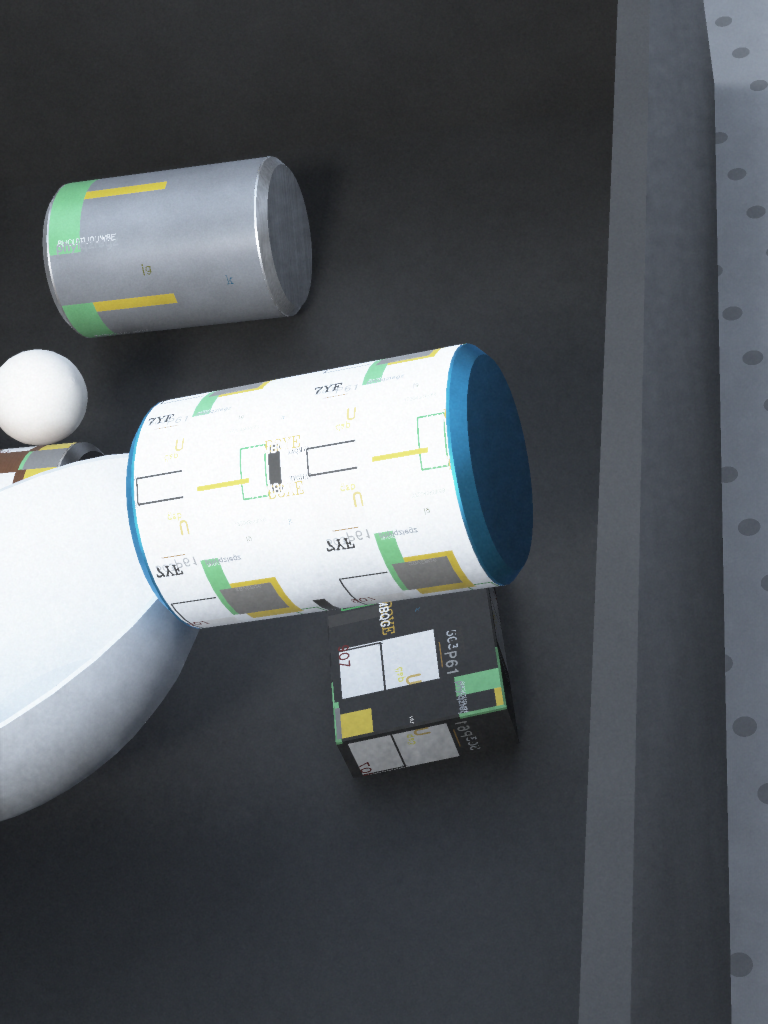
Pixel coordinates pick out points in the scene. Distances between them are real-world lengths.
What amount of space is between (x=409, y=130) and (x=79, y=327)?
0.205 metres

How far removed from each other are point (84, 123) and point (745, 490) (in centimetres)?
42.0

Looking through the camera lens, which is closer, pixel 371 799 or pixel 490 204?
pixel 371 799

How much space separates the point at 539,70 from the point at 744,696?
365mm

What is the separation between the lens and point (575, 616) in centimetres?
68.7

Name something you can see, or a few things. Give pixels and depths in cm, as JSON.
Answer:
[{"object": "ball", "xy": [41, 397], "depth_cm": 71.2}]

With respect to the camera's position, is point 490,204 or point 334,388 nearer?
point 334,388

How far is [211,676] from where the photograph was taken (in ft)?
2.340

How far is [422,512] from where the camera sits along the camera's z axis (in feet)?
1.655

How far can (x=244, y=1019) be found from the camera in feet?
2.010

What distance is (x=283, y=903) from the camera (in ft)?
2.094

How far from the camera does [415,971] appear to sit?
0.608m

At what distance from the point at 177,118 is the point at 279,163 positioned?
127 mm

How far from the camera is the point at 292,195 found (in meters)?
0.828

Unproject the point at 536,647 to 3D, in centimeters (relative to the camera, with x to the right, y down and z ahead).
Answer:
(5.9, 5.2, 68.2)

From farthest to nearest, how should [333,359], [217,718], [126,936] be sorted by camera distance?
[333,359], [217,718], [126,936]

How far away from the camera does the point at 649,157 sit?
523 mm

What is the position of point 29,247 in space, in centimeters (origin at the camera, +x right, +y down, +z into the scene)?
(-18.6, -13.9, 92.7)
